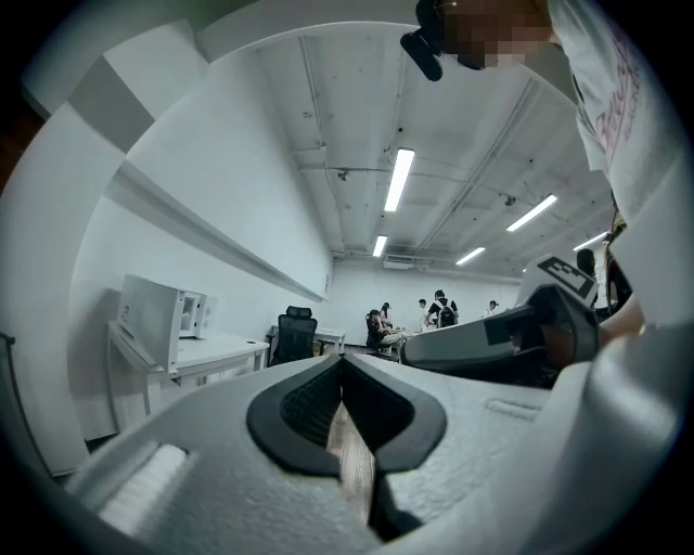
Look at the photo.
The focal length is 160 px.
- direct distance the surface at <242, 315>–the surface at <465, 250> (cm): 620
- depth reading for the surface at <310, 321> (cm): 213
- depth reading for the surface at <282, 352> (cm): 184
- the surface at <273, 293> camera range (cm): 220
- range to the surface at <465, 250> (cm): 470
